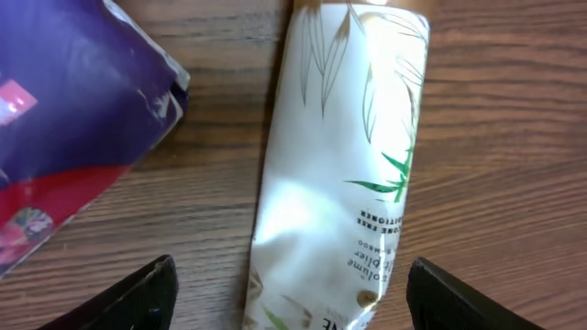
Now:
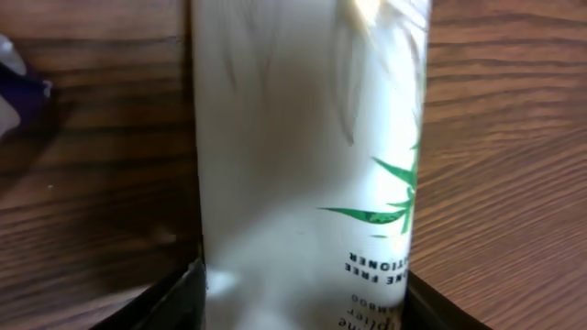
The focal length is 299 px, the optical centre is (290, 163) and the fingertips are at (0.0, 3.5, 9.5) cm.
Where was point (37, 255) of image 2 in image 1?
[160, 198]
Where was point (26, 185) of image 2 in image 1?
[162, 153]
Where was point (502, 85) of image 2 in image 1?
[502, 115]
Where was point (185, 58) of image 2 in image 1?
[275, 63]
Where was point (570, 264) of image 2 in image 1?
[574, 282]
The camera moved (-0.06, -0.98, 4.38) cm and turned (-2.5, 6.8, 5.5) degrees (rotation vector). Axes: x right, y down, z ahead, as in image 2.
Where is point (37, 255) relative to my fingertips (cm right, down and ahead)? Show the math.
Same point in image 1: (160, 198)
Lens distortion: small
Corrected for the turn = (160, 198) rotated by (2.5, -6.8, -5.5) degrees = (120, 201)
Parallax in x = 120 − 37 = 83 px
Pixels from centre = 120 − 290 = -170 px
Depth = (focal length × move right − pixels from centre × move ahead) ÷ parallax = (299 × (-0.06) − (-170) × 4.38) ÷ 83 = (-17.94 − (-744.6)) ÷ 83 = 726.66 ÷ 83 = 8.8 cm
Right of the camera = (x − centre x) × depth ÷ focal length = (37 − 290) × 8.8 ÷ 299 = -7.4 cm
Down from the camera = (y − centre y) × depth ÷ focal length = (255 − 163) × 8.8 ÷ 299 = 2.7 cm
From the fingertips = (right, down, depth) − fingertips = (-7.4, 2.7, 8.8) − (0.0, 3.5, 9.5) = (-7.4, -0.8, -0.7) cm
Is that point where the fingertips would close? no
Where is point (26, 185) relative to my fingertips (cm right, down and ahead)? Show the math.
Same point in image 1: (162, 153)
Lens distortion: small
Corrected for the turn = (162, 153) rotated by (2.5, -6.8, -5.5) degrees = (116, 154)
Parallax in x = 116 − 26 = 90 px
Pixels from centre = 116 − 290 = -174 px
Depth = (focal length × move right − pixels from centre × move ahead) ÷ parallax = (299 × (-0.06) − (-174) × 4.38) ÷ 90 = (-17.94 − (-762.12)) ÷ 90 = 744.18 ÷ 90 = 8.3 cm
Right of the camera = (x − centre x) × depth ÷ focal length = (26 − 290) × 8.3 ÷ 299 = -7.3 cm
Down from the camera = (y − centre y) × depth ÷ focal length = (185 − 163) × 8.3 ÷ 299 = 0.6 cm
From the fingertips = (right, down, depth) − fingertips = (-7.3, 0.6, 8.3) − (0.0, 3.5, 9.5) = (-7.3, -2.9, -1.2) cm
Is that point where the fingertips would close? no
